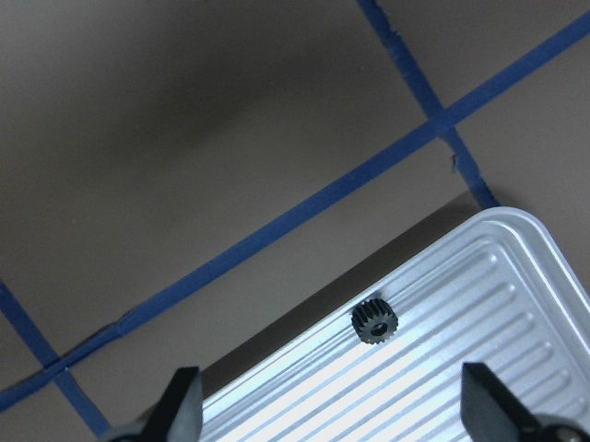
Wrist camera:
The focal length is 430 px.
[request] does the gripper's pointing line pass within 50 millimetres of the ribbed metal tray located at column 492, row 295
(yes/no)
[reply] no
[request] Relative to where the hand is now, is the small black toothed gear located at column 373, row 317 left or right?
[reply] Right.
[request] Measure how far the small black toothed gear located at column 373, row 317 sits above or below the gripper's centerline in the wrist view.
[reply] Offset is 4 millimetres up.
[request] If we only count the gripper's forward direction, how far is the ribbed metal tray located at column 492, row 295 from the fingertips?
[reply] 73 millimetres in the pointing direction.
